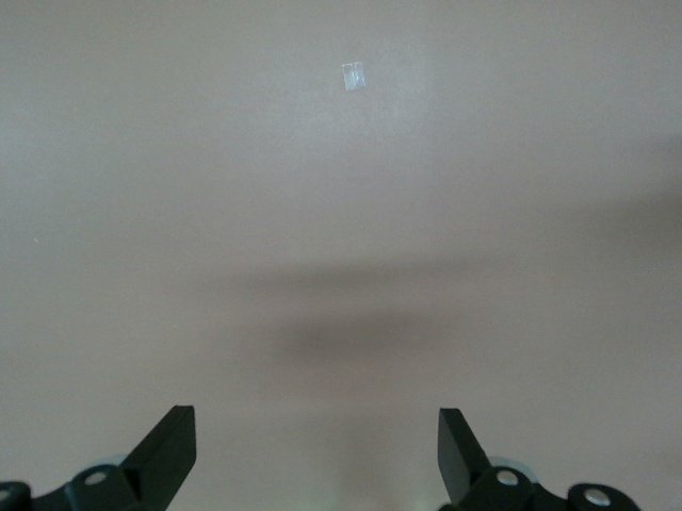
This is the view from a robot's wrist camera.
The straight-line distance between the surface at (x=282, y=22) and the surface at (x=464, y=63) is 22.5 cm.
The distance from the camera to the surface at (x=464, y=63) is 49.9 cm.
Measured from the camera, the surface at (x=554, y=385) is 58.8 cm away.
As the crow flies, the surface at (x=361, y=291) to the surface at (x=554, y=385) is 31.1 cm.
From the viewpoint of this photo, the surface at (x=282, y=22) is 49.5 cm away.
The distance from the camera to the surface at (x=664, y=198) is 52.8 cm.
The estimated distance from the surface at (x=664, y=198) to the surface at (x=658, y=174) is 3.4 cm.
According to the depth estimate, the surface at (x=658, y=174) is 52.1 cm from the camera.
